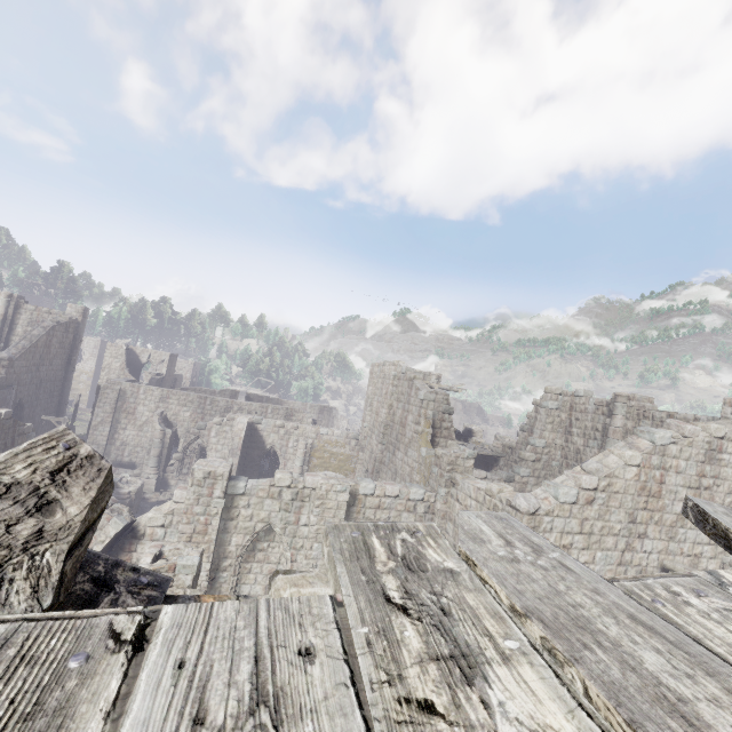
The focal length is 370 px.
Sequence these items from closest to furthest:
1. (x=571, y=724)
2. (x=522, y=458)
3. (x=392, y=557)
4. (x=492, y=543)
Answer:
(x=571, y=724) → (x=392, y=557) → (x=492, y=543) → (x=522, y=458)

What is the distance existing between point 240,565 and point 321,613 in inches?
604

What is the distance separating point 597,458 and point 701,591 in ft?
42.8

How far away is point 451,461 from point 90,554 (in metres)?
15.2

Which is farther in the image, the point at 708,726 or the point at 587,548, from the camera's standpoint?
the point at 587,548

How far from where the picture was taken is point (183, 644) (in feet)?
3.41

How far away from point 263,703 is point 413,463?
64.4ft

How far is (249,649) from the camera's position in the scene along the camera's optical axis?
3.45 ft

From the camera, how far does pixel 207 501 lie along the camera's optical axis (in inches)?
524

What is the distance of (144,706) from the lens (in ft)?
2.83

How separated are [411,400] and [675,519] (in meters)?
12.6

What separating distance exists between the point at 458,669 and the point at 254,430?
28.3m

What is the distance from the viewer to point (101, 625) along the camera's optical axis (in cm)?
107

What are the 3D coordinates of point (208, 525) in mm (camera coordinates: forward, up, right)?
(13320, -5807, -5724)

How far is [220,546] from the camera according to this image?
13734 millimetres

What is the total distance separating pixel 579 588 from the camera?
58.9 inches

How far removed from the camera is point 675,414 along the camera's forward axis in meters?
16.4

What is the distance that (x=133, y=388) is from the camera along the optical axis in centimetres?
2897

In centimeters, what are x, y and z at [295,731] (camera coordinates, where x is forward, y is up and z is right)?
(85, -85, -16)

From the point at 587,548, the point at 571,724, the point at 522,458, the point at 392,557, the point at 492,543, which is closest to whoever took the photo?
the point at 571,724

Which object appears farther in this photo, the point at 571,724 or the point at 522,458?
the point at 522,458

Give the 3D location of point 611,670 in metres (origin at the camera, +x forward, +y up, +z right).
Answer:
(1.07, -0.89, 0.72)

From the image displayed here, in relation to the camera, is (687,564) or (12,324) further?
(12,324)
